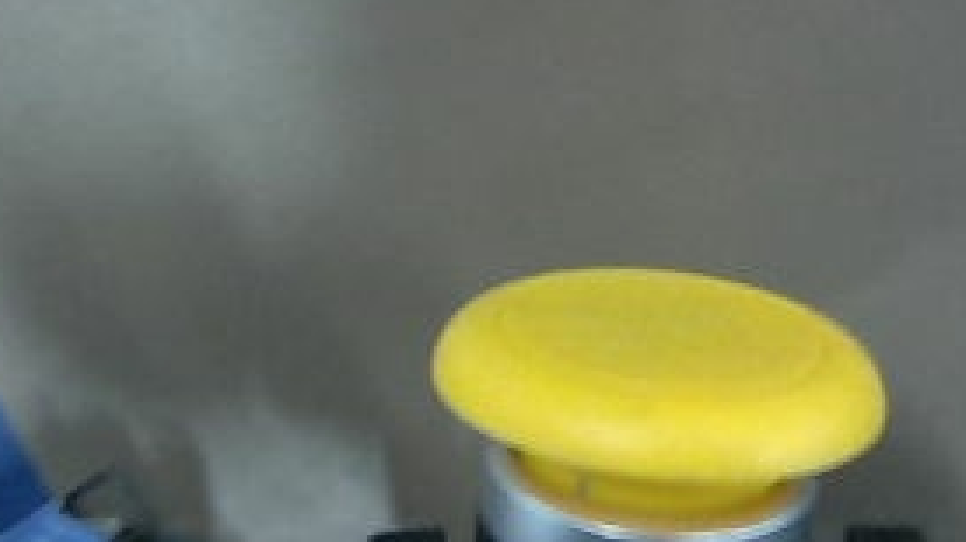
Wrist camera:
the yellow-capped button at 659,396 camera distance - 13.8 cm
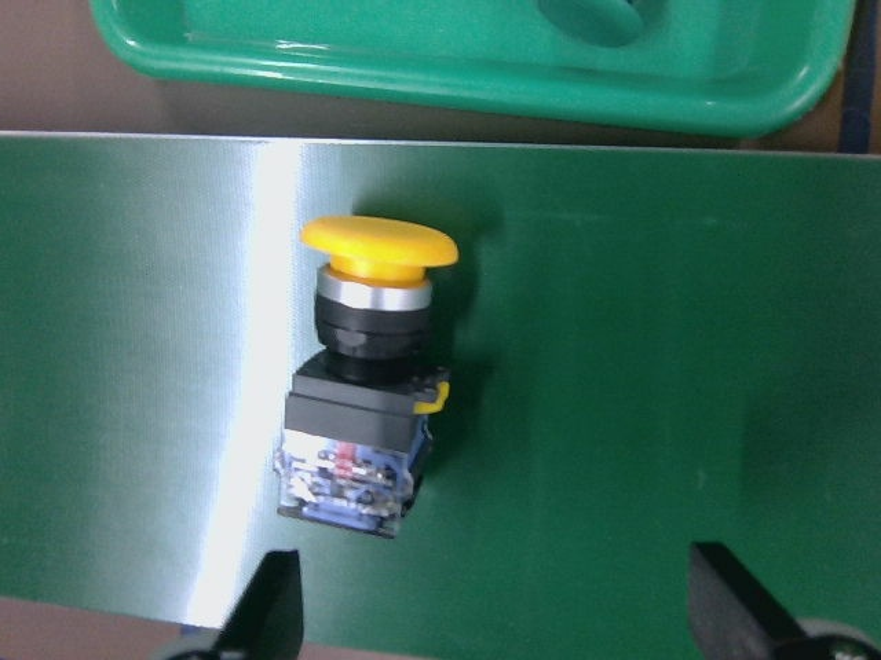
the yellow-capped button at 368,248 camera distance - 14.4 cm
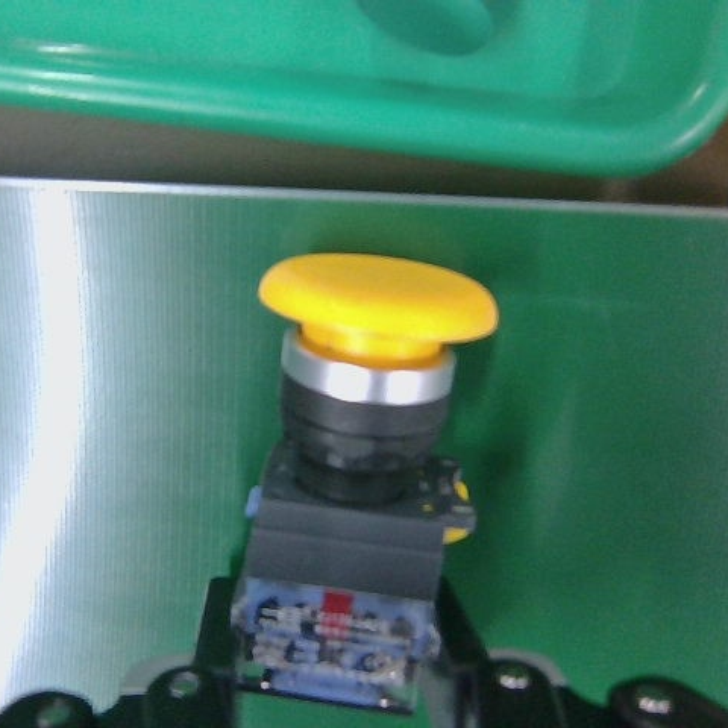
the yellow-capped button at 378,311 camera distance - 11.7 cm
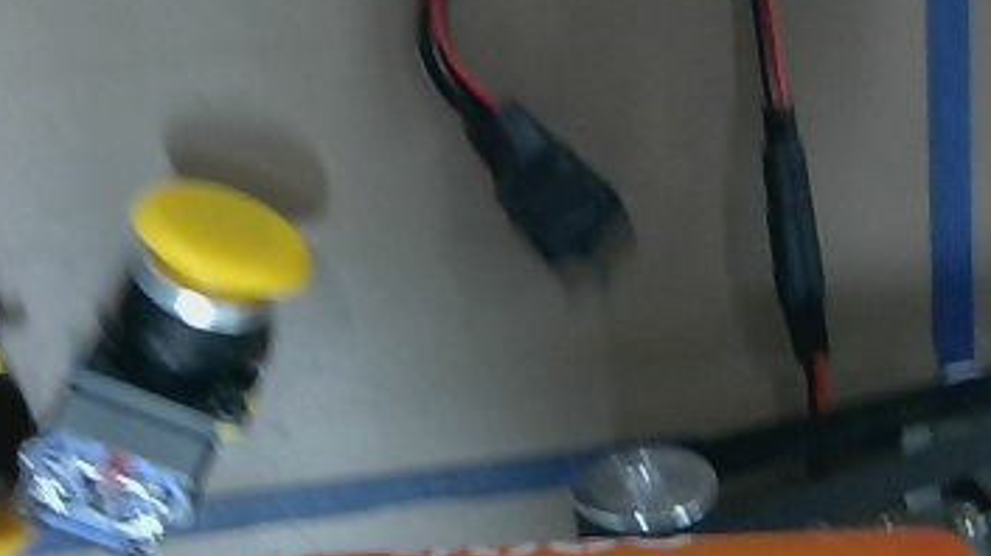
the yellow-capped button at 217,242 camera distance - 26.4 cm
